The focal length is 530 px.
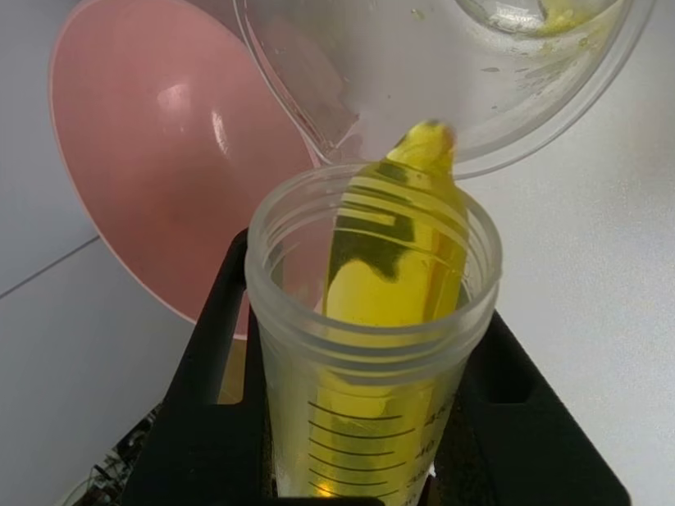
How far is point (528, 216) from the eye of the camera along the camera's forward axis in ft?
0.75

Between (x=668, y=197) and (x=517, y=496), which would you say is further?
(x=668, y=197)

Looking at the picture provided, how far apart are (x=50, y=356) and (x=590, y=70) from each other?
1.479 ft

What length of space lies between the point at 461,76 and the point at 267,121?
0.318ft

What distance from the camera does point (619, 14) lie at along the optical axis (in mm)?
176

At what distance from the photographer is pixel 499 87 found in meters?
0.21

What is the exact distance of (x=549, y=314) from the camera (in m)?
0.25

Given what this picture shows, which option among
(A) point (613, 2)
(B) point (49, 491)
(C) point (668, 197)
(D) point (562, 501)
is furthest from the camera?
(B) point (49, 491)

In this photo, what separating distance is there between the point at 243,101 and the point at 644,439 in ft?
0.82

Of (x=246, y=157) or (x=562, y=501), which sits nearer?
(x=562, y=501)

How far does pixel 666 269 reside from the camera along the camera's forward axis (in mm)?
211

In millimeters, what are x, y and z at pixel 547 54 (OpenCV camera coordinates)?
(73, -69, 191)

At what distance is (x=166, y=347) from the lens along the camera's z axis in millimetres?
662

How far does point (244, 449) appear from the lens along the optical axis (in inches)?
2.73

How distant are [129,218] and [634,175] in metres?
0.22

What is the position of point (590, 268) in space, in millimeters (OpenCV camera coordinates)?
(104, 7, 226)

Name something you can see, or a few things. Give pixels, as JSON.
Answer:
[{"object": "beaker", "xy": [367, 60]}, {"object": "tube", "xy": [373, 428]}]

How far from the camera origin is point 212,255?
27.3 centimetres
